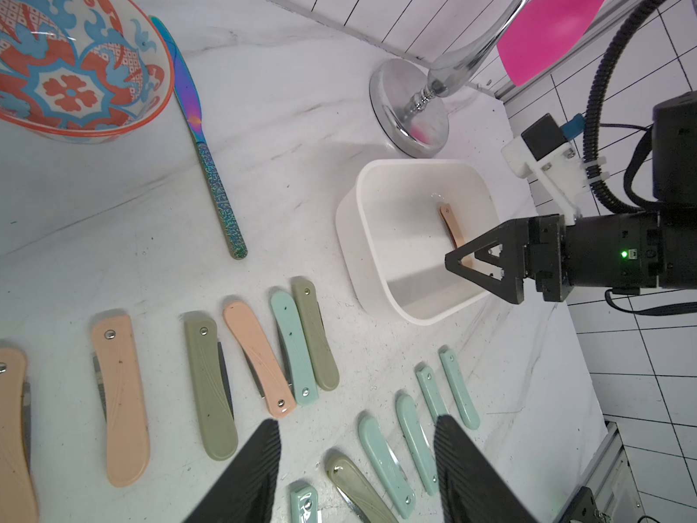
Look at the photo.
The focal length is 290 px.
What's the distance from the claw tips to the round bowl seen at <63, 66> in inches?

The distance from the fingertips to the round bowl seen at <63, 66> is 11.9 inches.

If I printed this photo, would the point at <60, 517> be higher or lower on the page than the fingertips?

In the photo, the point at <60, 517> appears lower than the fingertips.

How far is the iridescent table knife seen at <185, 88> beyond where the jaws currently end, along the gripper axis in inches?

Along where the gripper points, the separation between its tips and the iridescent table knife seen at <185, 88> is 9.7 inches.

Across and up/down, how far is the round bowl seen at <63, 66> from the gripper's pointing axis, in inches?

The alignment correction needed for the round bowl seen at <63, 66> in the gripper's own frame is 8.2 inches left and 4.4 inches up.

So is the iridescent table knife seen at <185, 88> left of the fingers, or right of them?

Relative to the end effector, the iridescent table knife seen at <185, 88> falls on the left.

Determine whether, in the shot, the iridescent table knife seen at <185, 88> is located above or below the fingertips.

The iridescent table knife seen at <185, 88> appears above the fingertips in the shot.

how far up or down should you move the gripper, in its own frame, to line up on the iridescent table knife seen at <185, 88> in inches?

From the hand camera's perspective, the iridescent table knife seen at <185, 88> is offset from the gripper centerline by 4.0 inches up.

